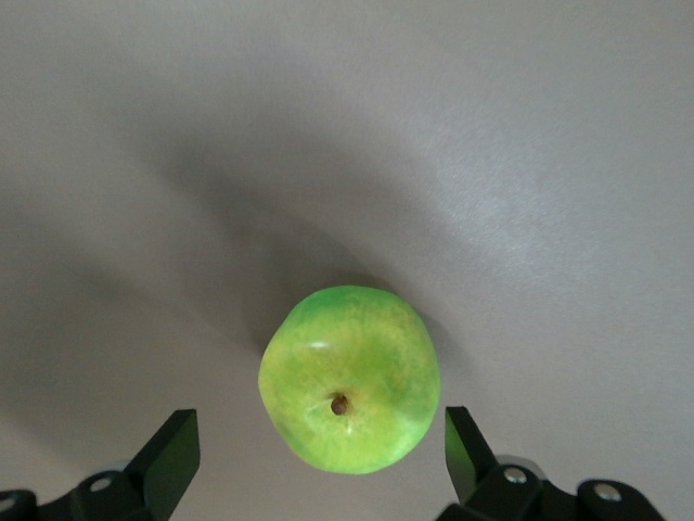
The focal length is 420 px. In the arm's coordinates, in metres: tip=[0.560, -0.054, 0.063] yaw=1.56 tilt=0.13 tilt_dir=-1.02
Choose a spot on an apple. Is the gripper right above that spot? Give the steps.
Apple: pixel (350, 379)
Spot straight below the gripper: (321, 415)
Offset right in the picture: about 0.012 m
Offset up in the picture: about 0.017 m
Picture right, in the arm's axes = (cos(yaw), sin(yaw)) = (cos(1.56), sin(1.56)) = (0.011, 1.000)
Picture up, in the arm's axes = (-sin(yaw), cos(yaw)) = (-1.000, 0.011)
Move = offset right * picture right + offset up * picture up = 0.012 * (0.011, 1.000) + 0.017 * (-1.000, 0.011) = (-0.017, 0.012) m
Goal = tip + move = (0.560, -0.054) + (-0.017, 0.012) = (0.543, -0.042) m
Length of the move = sqrt((-0.017)^2 + 0.012^2) = 0.021 m
Lined up (within 0.02 m)? 0.021 >= 0.02, so no
